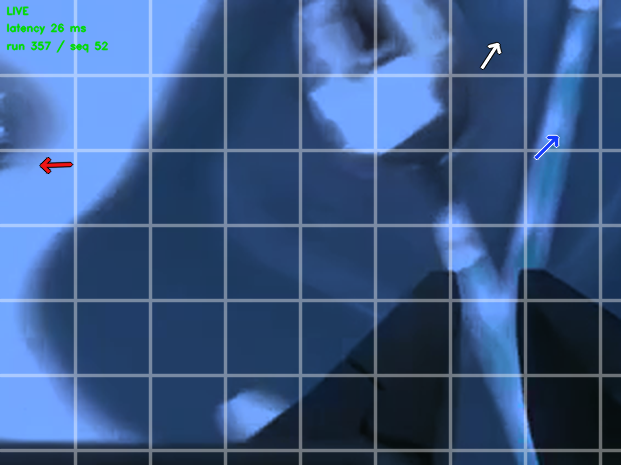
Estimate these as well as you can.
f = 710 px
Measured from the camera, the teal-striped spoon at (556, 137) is 19cm away.
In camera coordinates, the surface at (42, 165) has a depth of 22cm.
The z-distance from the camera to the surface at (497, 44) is 19cm.
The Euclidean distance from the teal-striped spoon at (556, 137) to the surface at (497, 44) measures 3cm.
